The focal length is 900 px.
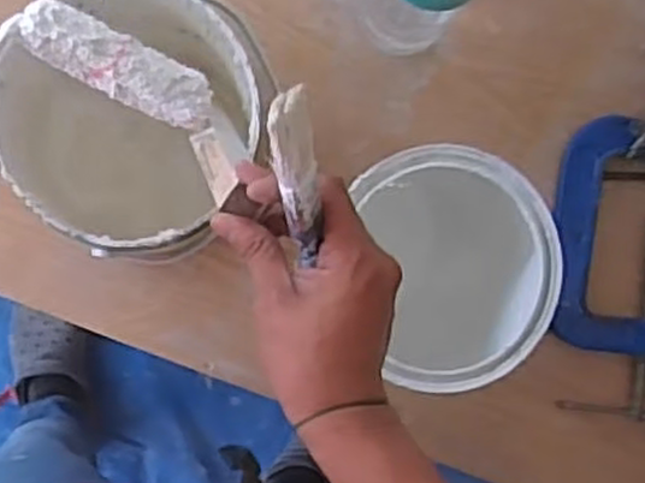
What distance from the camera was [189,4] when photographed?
593mm

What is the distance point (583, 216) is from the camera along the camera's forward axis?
0.822 m

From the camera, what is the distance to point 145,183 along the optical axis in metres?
0.756

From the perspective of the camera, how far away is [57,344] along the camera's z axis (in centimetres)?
132.3

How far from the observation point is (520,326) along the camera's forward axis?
2.038 feet

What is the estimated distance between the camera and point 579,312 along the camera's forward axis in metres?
0.802

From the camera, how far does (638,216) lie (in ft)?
2.730

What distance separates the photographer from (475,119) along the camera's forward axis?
0.831 meters

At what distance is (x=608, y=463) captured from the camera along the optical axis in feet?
2.677
